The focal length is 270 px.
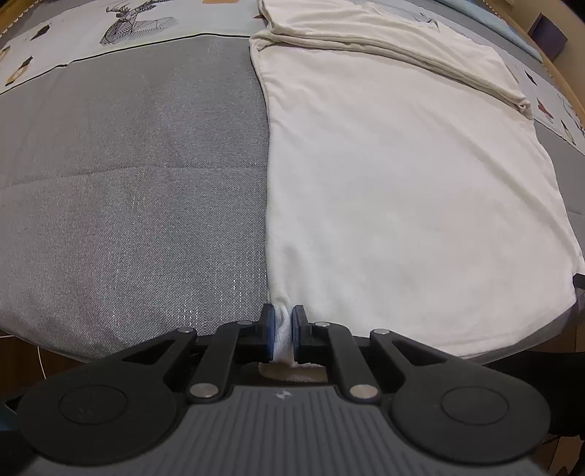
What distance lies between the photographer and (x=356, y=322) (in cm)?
17.1

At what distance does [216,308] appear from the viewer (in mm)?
167

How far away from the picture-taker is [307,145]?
8.28 inches

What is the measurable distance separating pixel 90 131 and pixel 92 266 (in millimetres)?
139

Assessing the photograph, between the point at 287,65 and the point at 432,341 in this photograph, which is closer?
the point at 432,341

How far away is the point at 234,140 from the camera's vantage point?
0.676 feet

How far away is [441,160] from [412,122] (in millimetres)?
50

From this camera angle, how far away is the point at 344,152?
21.4 centimetres

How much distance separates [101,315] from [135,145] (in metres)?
0.140

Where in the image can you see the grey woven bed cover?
(128,182)

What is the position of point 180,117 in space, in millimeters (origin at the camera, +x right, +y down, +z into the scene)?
(-94, -113, 208)

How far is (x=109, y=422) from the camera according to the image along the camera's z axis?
41 mm

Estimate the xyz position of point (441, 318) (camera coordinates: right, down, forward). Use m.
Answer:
(0.118, 0.055, 0.179)

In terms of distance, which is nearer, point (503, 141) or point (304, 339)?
point (304, 339)

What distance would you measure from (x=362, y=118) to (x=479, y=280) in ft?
0.600

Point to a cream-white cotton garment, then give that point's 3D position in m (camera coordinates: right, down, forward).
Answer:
(402, 190), at (0.096, -0.046, 0.209)

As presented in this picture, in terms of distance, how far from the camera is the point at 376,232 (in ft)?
0.637

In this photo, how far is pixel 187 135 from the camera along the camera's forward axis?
0.667 feet

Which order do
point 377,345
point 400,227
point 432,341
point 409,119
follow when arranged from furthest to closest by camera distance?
point 409,119
point 400,227
point 432,341
point 377,345
